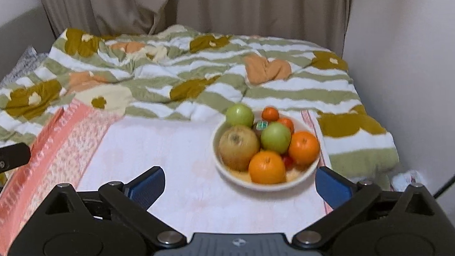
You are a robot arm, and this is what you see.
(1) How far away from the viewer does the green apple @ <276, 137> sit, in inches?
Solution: Maybe 15.1 in.
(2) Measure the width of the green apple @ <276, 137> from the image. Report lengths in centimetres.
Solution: It measures about 5.1 cm.
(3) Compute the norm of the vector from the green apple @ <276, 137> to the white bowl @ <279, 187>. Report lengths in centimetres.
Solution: Somewhere around 8.3 cm.
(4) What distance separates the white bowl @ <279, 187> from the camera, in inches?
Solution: That's 13.6 in.
